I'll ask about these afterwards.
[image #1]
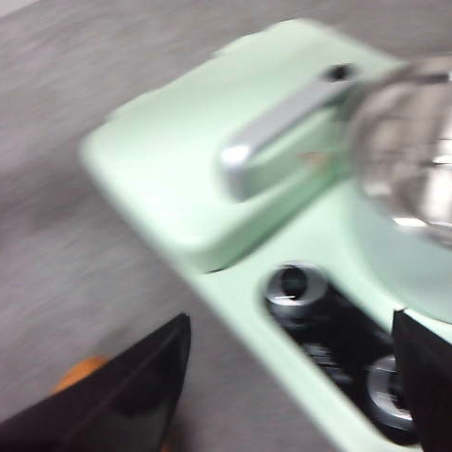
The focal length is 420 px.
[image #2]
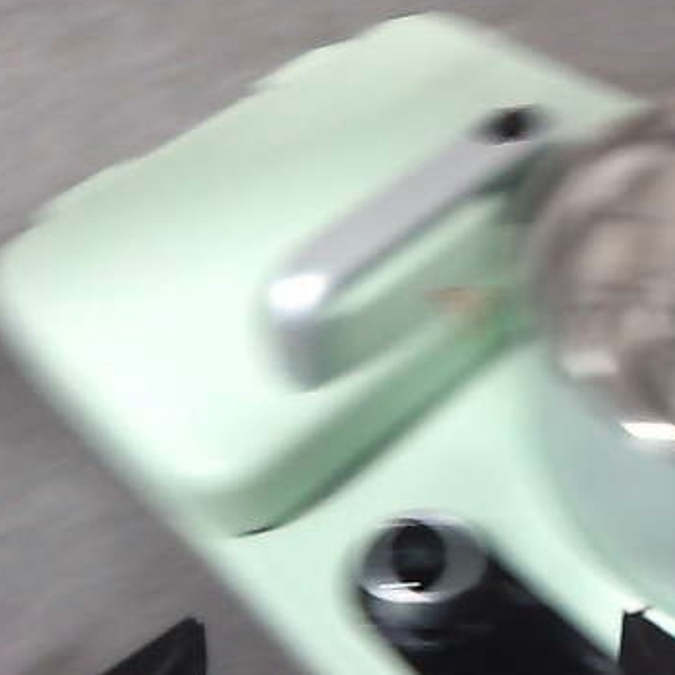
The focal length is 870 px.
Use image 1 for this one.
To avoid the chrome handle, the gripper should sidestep left.
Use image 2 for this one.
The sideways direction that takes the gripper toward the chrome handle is right.
